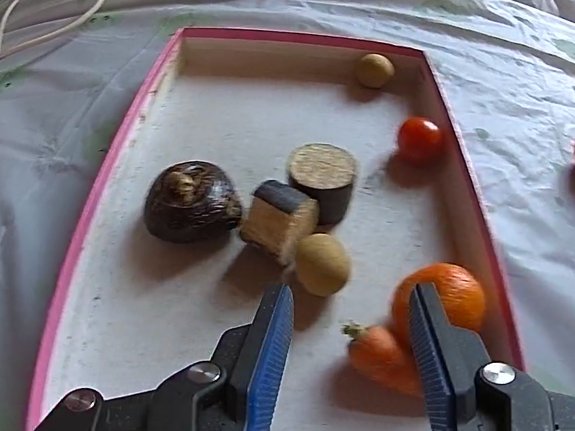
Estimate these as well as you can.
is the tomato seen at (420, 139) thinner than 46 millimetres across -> Yes.
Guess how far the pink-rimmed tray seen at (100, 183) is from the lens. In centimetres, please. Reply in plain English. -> The pink-rimmed tray seen at (100, 183) has a depth from the camera of 17.3 centimetres.
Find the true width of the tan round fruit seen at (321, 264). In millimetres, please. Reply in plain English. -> Width-wise, the tan round fruit seen at (321, 264) comes in at 24 millimetres.
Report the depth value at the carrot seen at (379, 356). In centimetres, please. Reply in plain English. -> The distance from the camera to the carrot seen at (379, 356) is 15.1 centimetres.
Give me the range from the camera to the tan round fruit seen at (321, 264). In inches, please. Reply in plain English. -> The z-distance from the camera to the tan round fruit seen at (321, 264) is 6.8 inches.
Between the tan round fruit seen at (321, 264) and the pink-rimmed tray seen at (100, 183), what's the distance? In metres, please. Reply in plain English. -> Going straight from the tan round fruit seen at (321, 264) to the pink-rimmed tray seen at (100, 183) covers 0.111 metres.
